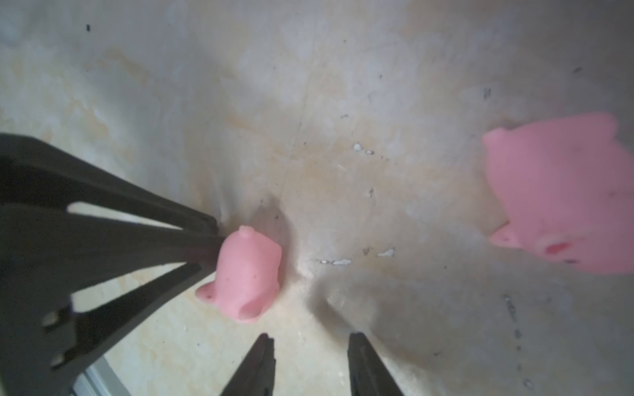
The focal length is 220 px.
(1) will need to grip the pink pig at column 243, row 290, how wide is it
(Unit: meters) Number only.
Solution: 0.033
